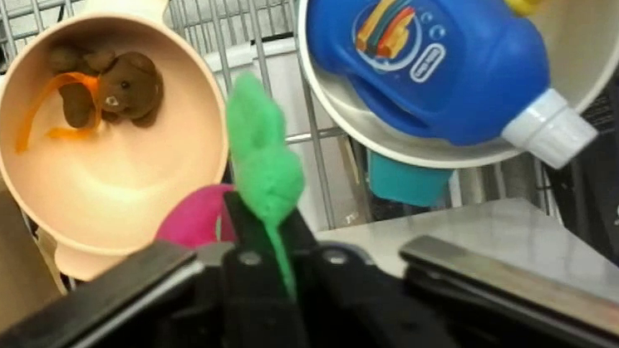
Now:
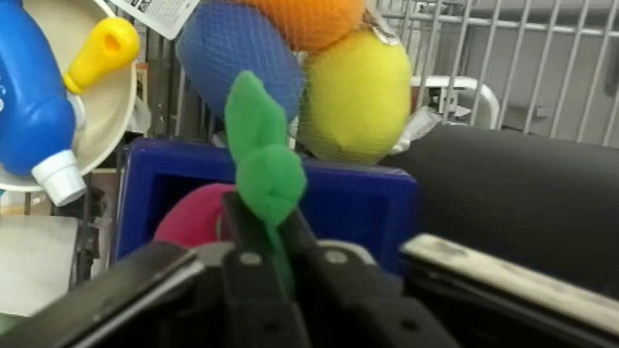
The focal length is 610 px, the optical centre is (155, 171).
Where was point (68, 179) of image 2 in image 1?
[572, 126]
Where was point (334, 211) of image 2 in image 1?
out of view
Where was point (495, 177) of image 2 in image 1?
out of view
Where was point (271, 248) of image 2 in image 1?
on the gripper
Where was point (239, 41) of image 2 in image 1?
out of view
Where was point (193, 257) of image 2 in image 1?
on the gripper
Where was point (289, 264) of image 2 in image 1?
on the gripper
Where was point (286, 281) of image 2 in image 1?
on the gripper
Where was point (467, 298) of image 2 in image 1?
on the gripper
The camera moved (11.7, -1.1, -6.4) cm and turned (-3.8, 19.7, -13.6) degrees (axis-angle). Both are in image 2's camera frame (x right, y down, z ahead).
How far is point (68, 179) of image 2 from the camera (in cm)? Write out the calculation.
Match in image 1: (572, 126)
Lens distortion: small
With the camera's turn undone = (572, 126) rotated by (3.8, -19.7, 13.6) degrees = (320, 157)
Disparity in x = 320 - 68 = 252 px
Pixels from centre = 320 - 155 = 165 px
Depth = (focal length * move right - pixels from centre * move ahead) / disparity = (610 * 11.7 - 165 * (-6.4)) / 252 = (7137 - (-1056)) / 252 = 8193 / 252 = 32.5 cm
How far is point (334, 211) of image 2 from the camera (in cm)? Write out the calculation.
Match in image 1: out of view, so can't triangulate
Estimated depth ~ 28.9 cm
